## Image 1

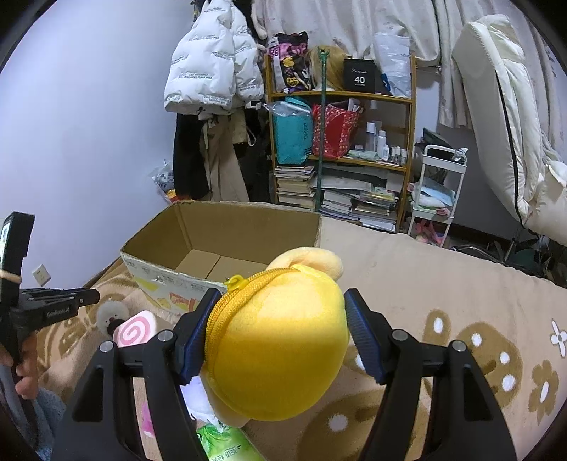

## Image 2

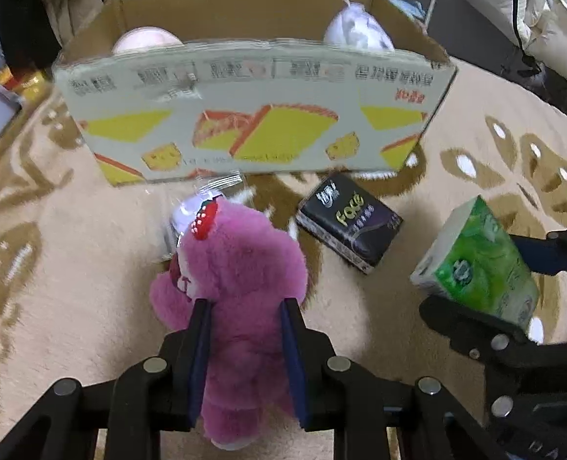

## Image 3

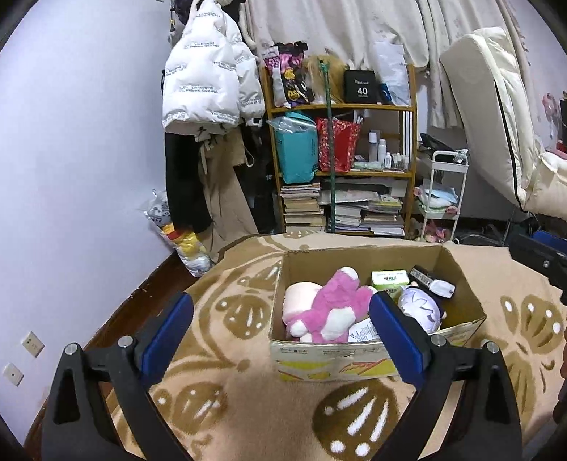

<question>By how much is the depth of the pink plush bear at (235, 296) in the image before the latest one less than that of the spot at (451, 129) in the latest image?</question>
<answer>780 millimeters</answer>
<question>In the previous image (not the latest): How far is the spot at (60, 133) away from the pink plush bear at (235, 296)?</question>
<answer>287 millimeters</answer>
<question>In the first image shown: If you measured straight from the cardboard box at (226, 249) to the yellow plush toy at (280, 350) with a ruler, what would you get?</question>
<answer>297 millimeters</answer>
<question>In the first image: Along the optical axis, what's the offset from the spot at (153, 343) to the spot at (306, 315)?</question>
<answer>31 millimeters</answer>
